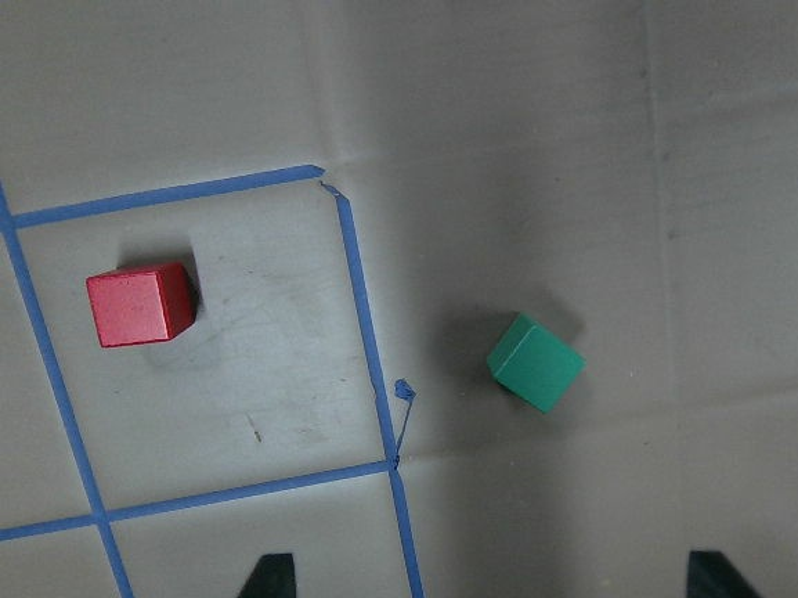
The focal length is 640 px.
Find: distance between gripper tips and the red block near x=143, y=305. In millimeters, please. Number only. Answer: 354
